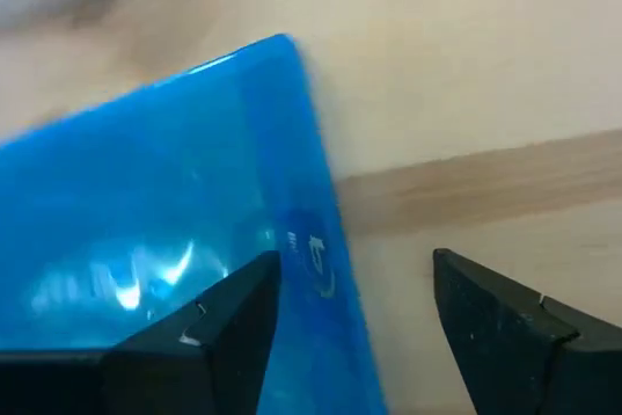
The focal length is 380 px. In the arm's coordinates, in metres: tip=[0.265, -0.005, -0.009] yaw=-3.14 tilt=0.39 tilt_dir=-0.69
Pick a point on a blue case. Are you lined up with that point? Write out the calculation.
Blue case: at (158, 220)
Going straight down, the gripper lands at: (370, 266)
Gap right in the picture ≈ -0.080 m
Gap up in the picture ≈ 0.010 m
Picture right, in the arm's axes = (cos(yaw), sin(yaw)) = (cos(-3.14), sin(-3.14)) = (-1.000, -0.002)
Picture up, in the arm's axes = (-sin(yaw), cos(yaw)) = (0.002, -1.000)
Move = gap right * picture right + gap up * picture up = -0.080 * (-1.000, -0.002) + 0.010 * (0.002, -1.000) = (0.080, -0.010) m
Target = tip + move = (0.265, -0.005) + (0.080, -0.010) = (0.345, -0.015) m
Length of the move = sqrt(0.080^2 + (-0.010)^2) = 0.081 m
Lined up (within 0.02 m)? 0.081 >= 0.02, so no
